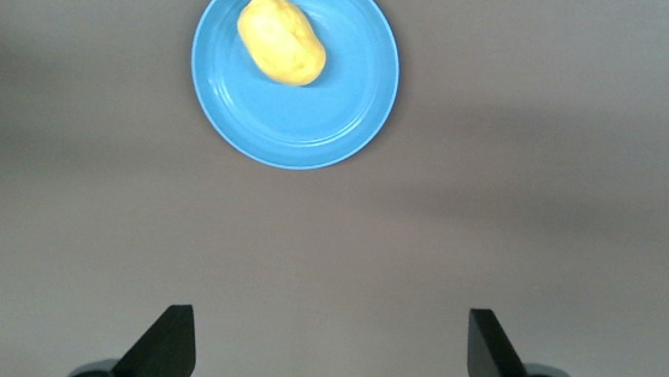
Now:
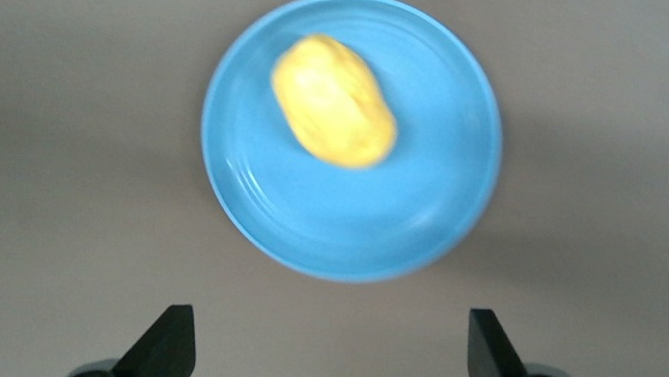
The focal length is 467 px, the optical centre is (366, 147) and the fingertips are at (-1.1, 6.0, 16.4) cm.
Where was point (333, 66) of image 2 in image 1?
[277, 12]
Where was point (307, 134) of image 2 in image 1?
[263, 60]
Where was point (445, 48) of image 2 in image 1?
out of view
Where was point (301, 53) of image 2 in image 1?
[255, 5]
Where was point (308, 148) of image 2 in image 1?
[264, 71]
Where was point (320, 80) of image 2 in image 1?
[269, 22]
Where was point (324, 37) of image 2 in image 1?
out of view
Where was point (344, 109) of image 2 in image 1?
[287, 42]
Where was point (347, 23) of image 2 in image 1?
out of view
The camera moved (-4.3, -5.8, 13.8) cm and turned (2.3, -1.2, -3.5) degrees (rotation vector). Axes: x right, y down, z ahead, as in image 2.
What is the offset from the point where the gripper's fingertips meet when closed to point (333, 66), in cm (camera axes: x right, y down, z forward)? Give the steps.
Match in image 1: (277, 12)
Lens distortion: small
With the camera's turn undone = (277, 12) rotated by (-2.3, 1.2, 3.5) degrees = (296, 28)
Parallax in y = 28 − 66 = -38 px
Pixels from centre = 28 − 147 = -119 px
Depth = (focal length × move down − pixels from centre × move ahead) / parallax = (467 × (-5.8) − (-119) × 13.8) / (-38) = (-2708.6 − (-1642.2)) / (-38) = -1066.4 / (-38) = 28.1 cm
Right of the camera = (x − centre x) × depth / focal length = (333 − 366) × 28.1 / 467 = -2.0 cm
Down from the camera = (y − centre y) × depth / focal length = (66 − 147) × 28.1 / 467 = -4.9 cm
Offset = (right, down, depth) − fingertips = (-2.0, -4.9, 28.1) − (-1.1, 6.0, 16.4) = (-0.9, -10.9, 11.7) cm
Would the fingertips close on that exact spot? no
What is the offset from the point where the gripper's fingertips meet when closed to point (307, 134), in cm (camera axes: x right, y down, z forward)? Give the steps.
Match in image 1: (263, 60)
Lens distortion: small
With the camera's turn undone = (263, 60) rotated by (-2.3, 1.2, 3.5) degrees = (279, 74)
Parallax in y = 74 − 134 = -60 px
Pixels from centre = 74 − 147 = -73 px
Depth = (focal length × move down − pixels from centre × move ahead) / parallax = (467 × (-5.8) − (-73) × 13.8) / (-60) = (-2708.6 − (-1007.4)) / (-60) = -1701.2 / (-60) = 28.4 cm
Right of the camera = (x − centre x) × depth / focal length = (307 − 366) × 28.4 / 467 = -3.6 cm
Down from the camera = (y − centre y) × depth / focal length = (134 − 147) × 28.4 / 467 = -0.8 cm
Offset = (right, down, depth) − fingertips = (-3.6, -0.8, 28.4) − (-1.1, 6.0, 16.4) = (-2.5, -6.8, 12.0) cm
Would the fingertips close on that exact spot? no
